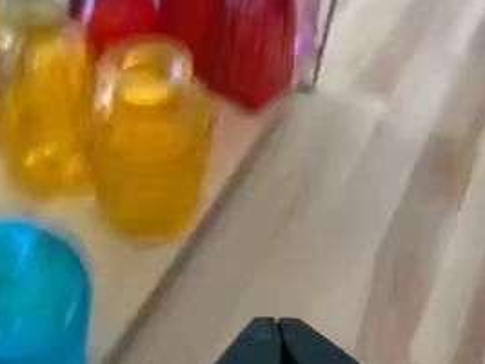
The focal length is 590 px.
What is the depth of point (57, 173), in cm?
34.5
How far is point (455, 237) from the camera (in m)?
0.427
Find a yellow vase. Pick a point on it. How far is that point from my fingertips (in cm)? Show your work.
Where the fingertips would meet: pixel (283, 344), depth: about 11.0 cm
Yellow vase: pixel (155, 108), depth: about 27.8 cm
Forward = object depth - fingertip depth = 27.8 - 11.0 = 16.8 cm
Right of the fingertips: about -4.5 cm
Down from the fingertips: about -8.2 cm
Total distance = sqrt(forward^2 + right^2 + down^2) = sqrt(16.8^2 + (-4.5)^2 + (-8.2)^2) = 19.2 cm
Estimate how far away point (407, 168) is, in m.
0.472
